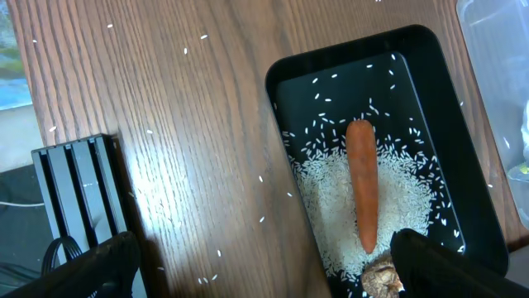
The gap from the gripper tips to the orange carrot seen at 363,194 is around 19.8cm.
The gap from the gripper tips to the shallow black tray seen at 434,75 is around 27.6cm.
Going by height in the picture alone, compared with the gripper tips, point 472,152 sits higher.
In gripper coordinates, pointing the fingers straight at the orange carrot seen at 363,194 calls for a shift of 9.7cm right and 8.6cm down.
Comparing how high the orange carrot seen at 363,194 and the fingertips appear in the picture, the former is higher.
